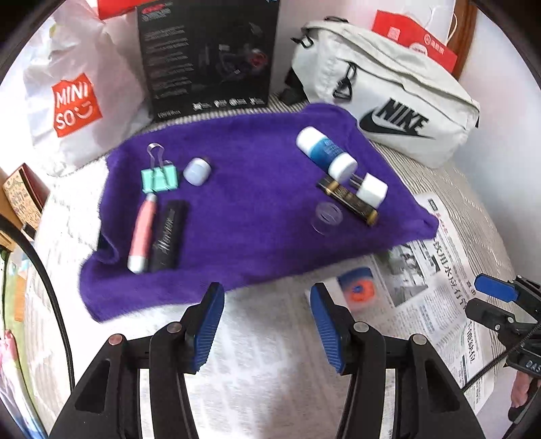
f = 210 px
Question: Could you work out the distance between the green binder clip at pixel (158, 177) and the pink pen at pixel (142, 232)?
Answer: 0.070 m

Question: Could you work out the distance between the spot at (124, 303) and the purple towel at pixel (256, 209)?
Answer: 0.154 m

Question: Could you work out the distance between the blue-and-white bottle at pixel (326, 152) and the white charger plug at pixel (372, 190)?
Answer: 0.068 m

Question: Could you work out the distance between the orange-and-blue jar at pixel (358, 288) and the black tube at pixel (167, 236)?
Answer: 0.172 m

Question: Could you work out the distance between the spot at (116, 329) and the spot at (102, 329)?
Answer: 0.017 m

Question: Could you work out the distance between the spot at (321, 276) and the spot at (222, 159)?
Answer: 0.179 m

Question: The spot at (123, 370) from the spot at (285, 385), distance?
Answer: 0.126 m

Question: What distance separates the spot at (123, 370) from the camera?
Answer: 0.050 m

